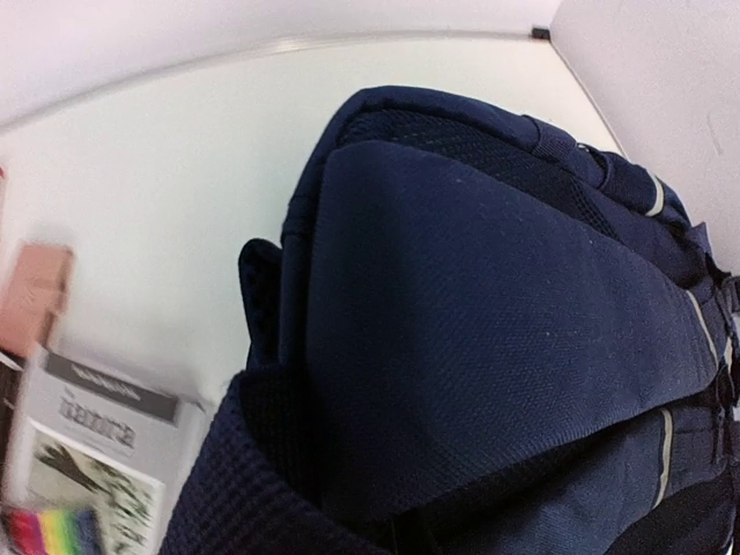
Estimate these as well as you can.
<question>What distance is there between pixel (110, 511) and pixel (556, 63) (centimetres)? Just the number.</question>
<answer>67.7</answer>
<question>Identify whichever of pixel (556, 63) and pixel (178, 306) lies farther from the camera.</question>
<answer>pixel (556, 63)</answer>
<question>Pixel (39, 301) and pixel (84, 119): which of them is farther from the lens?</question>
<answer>pixel (84, 119)</answer>
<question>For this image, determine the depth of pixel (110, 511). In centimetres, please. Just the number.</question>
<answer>20.6</answer>
